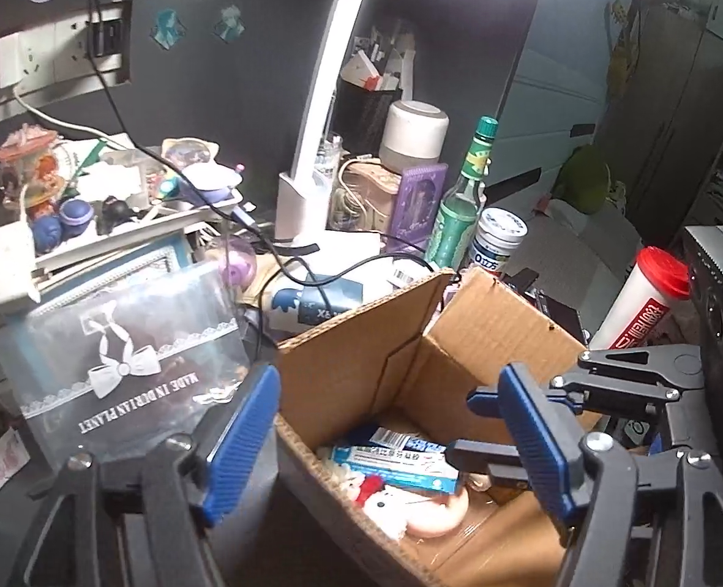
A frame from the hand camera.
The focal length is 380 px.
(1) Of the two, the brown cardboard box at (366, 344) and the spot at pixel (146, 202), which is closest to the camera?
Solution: The brown cardboard box at (366, 344).
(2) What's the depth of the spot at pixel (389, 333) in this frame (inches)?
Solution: Approx. 10.0 inches.
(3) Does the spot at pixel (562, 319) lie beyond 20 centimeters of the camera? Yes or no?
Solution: Yes.
